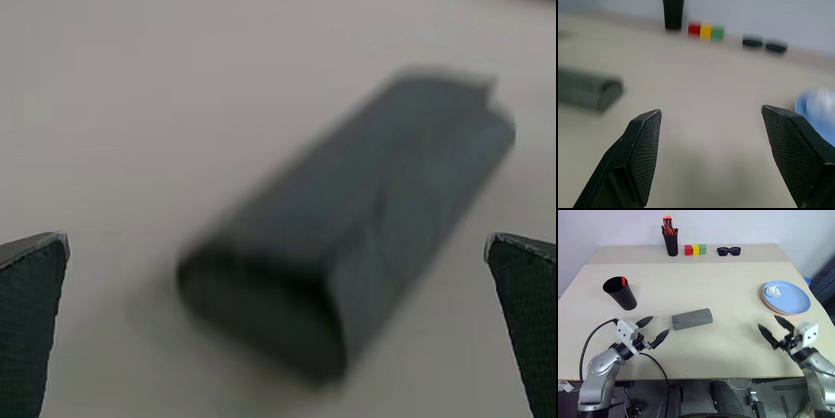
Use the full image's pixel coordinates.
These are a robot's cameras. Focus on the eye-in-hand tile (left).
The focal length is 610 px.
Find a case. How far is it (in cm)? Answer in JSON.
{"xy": [359, 221], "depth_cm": 17.7}
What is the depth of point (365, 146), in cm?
21.9
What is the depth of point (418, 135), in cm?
22.4
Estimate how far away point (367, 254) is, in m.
0.172
